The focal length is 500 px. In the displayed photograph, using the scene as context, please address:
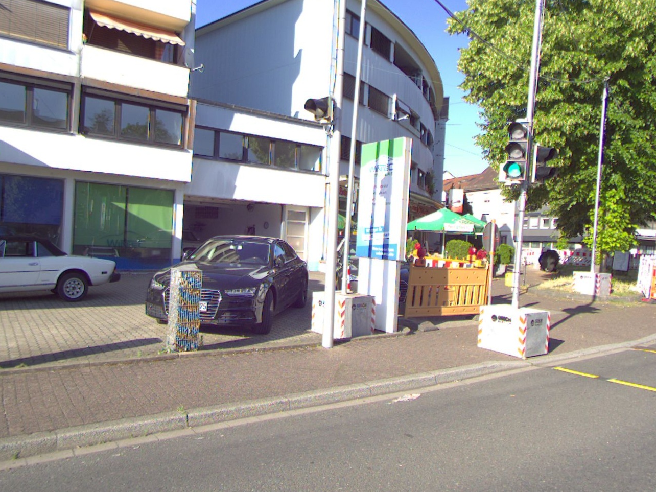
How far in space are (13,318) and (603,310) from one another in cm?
1244

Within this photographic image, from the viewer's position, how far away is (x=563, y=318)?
11.1m

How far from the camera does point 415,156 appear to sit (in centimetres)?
3034

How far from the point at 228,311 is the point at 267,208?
644 inches

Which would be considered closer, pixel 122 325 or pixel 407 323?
pixel 122 325

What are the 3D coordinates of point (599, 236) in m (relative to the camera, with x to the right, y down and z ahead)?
(8.55, -0.31, 16.97)

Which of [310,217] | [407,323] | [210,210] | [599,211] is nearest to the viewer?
[407,323]

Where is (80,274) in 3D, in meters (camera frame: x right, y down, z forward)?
(-5.08, 0.56, 9.88)

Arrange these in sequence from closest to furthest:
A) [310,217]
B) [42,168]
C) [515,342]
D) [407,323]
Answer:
1. [515,342]
2. [407,323]
3. [42,168]
4. [310,217]

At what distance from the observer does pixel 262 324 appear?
744cm

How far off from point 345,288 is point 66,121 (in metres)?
10.9

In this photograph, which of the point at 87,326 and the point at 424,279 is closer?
the point at 87,326

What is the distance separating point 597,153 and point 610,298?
479 centimetres

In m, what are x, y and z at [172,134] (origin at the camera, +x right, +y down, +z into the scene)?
(-5.57, -3.84, 17.49)

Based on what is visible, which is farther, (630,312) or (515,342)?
(630,312)

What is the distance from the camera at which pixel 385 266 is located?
828cm

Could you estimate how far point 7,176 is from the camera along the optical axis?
14.3m

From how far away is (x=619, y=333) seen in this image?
984 cm

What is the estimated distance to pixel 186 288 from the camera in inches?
233

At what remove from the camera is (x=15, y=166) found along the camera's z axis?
14290 mm

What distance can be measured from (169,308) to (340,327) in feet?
9.00

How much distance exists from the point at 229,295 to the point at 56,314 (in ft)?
10.2

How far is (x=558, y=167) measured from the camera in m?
20.0
